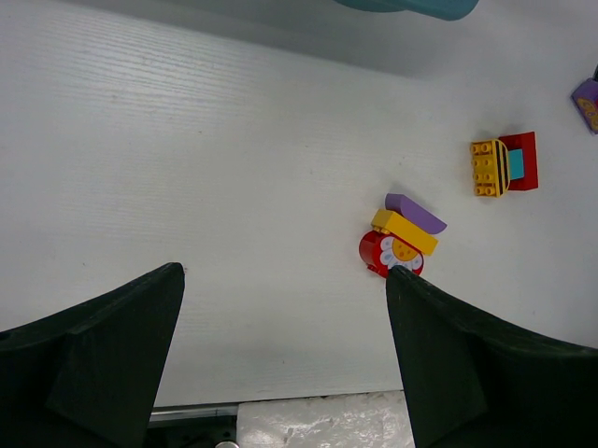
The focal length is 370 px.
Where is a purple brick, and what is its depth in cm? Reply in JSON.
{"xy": [397, 203], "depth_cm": 36.8}
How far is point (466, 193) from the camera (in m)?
0.42
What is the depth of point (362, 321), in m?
0.40
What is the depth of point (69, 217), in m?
0.31
